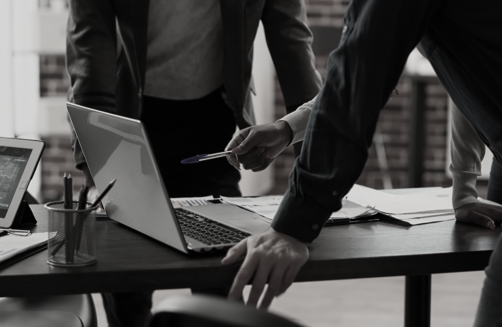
Who's closer to the camera, the white sleeve seen at (464, 159) or the pen seen at (68, 220)? Tell me briefly. Answer: That would be the pen.
I'd like the real length of the pen seen at (68, 220), please. Give it in m. Tell me briefly. Answer: 0.14m end to end.
I'd like the distance from the camera to the shirt cuff seen at (300, 217). Give it in m. Tell me briefly. Answer: Depth: 1.32m.
What size is the laptop seen at (149, 189) along its longest edge in m? Tell me briefly. Answer: That's around 0.36m.
How long is the shirt cuff seen at (300, 217) in actual size in m? Tell me briefly. Answer: around 0.10m
